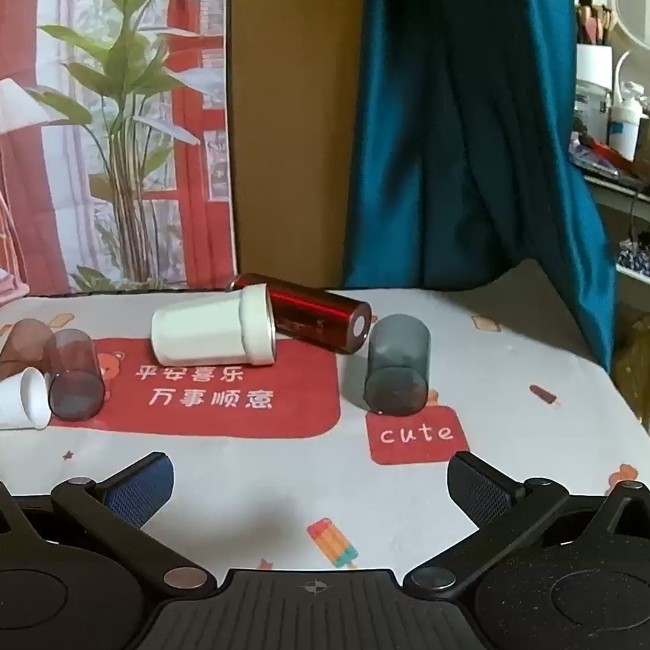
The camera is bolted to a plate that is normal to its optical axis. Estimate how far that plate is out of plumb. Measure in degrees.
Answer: roughly 29°
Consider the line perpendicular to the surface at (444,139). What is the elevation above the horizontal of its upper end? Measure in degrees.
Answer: roughly 8°
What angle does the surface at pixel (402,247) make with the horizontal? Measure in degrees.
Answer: roughly 80°
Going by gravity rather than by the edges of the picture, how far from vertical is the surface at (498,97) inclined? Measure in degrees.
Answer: roughly 14°
